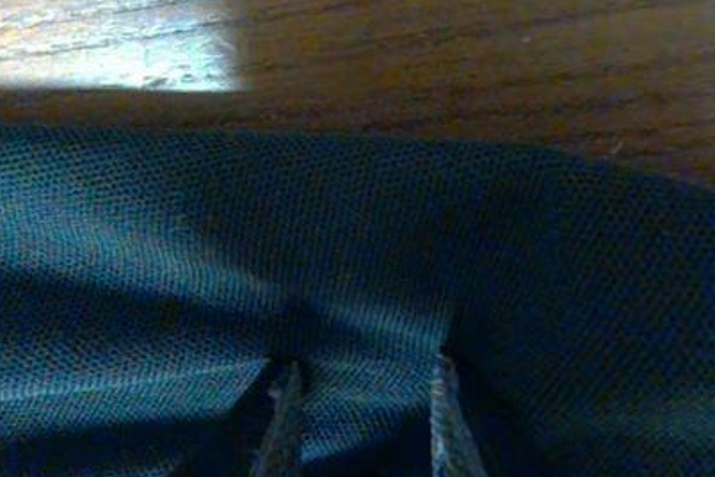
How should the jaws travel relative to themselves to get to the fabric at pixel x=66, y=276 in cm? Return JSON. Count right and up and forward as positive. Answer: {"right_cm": -4.6, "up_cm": 2.2, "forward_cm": 0.2}
